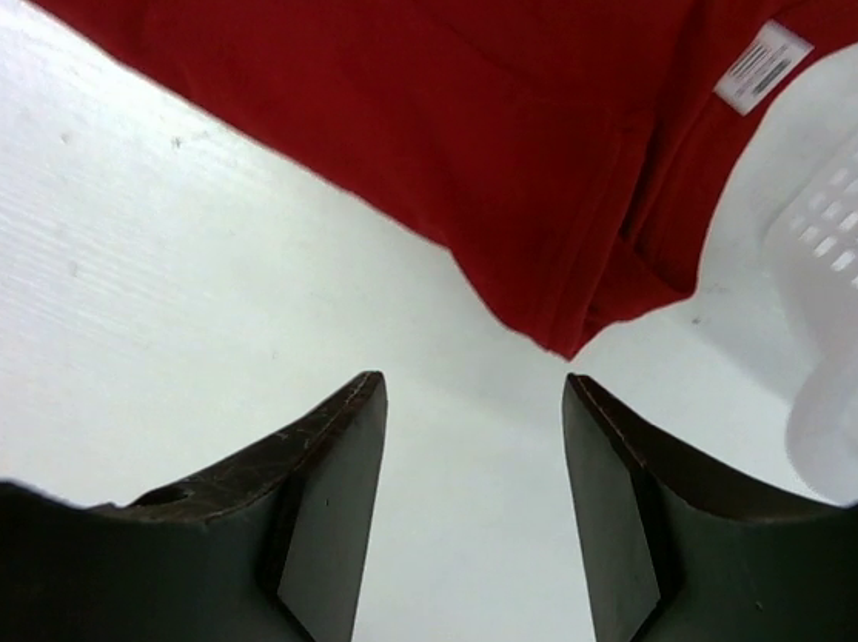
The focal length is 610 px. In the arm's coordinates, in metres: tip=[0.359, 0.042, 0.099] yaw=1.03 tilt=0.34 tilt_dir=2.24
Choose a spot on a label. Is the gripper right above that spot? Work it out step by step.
Label: at (777, 51)
Going straight down, the gripper lands at: (446, 236)
Error right in the image ≈ 0.112 m
Error up in the image ≈ 0.060 m
Image right, in the arm's axes = (cos(yaw), sin(yaw)) = (cos(1.03), sin(1.03)) = (0.515, 0.857)
Image up, in the arm's axes = (-sin(yaw), cos(yaw)) = (-0.857, 0.515)
Move = error right * image right + error up * image up = 0.112 * (0.515, 0.857) + 0.060 * (-0.857, 0.515) = (0.006, 0.127) m
Target = tip + move = (0.359, 0.042) + (0.006, 0.127) = (0.365, 0.169) m
Distance to move = sqrt(0.006^2 + 0.127^2) = 0.127 m
Lined up (within 0.02 m)? 0.127 >= 0.02, so no
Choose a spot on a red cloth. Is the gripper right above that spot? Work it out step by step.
Red cloth: at (506, 86)
Going straight down, the gripper lands at: (446, 236)
Error right in the image ≈ 0.022 m
Error up in the image ≈ 0.051 m
Image right, in the arm's axes = (cos(yaw), sin(yaw)) = (cos(1.03), sin(1.03)) = (0.515, 0.857)
Image up, in the arm's axes = (-sin(yaw), cos(yaw)) = (-0.857, 0.515)
Move = error right * image right + error up * image up = 0.022 * (0.515, 0.857) + 0.051 * (-0.857, 0.515) = (-0.032, 0.045) m
Target = tip + move = (0.359, 0.042) + (-0.032, 0.045) = (0.327, 0.087) m
Distance to move = sqrt((-0.032)^2 + 0.045^2) = 0.055 m
Lined up (within 0.02 m)? 0.055 >= 0.02, so no
